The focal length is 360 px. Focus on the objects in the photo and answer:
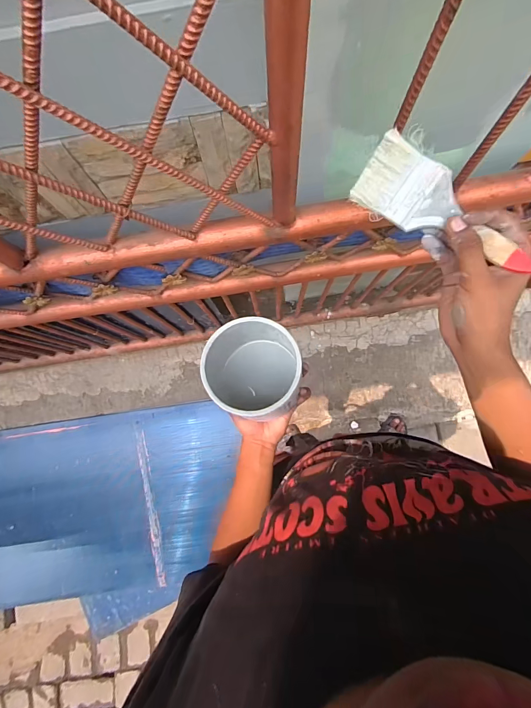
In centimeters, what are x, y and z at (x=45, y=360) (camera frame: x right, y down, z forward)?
(-74.5, 2.4, 121.2)

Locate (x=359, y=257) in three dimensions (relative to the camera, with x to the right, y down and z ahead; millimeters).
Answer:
(183, -190, 700)

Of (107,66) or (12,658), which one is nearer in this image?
(107,66)

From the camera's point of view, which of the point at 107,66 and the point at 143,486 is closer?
the point at 107,66

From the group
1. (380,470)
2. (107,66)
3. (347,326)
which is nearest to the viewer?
(380,470)

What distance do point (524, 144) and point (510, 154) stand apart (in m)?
0.022

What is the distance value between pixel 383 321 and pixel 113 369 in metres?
1.009

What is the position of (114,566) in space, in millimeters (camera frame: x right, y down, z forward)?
(-619, 872, 1467)

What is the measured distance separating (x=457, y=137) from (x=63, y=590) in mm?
1976

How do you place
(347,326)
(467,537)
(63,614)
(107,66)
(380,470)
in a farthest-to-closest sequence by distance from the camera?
1. (63,614)
2. (347,326)
3. (107,66)
4. (380,470)
5. (467,537)

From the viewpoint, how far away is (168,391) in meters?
1.375

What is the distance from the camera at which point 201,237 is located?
0.523 metres

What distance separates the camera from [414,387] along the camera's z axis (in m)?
1.369

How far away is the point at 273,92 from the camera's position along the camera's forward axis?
0.303m

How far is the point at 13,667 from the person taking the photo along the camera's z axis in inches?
56.58

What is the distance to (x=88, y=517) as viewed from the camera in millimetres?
1474

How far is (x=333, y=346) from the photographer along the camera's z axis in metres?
1.335

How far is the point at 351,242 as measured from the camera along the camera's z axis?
0.685 metres

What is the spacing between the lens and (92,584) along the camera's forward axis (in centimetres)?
147.4

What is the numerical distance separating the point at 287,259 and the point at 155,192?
31.2 cm

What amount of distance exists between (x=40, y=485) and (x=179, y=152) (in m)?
1.444

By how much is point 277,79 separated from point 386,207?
144 mm
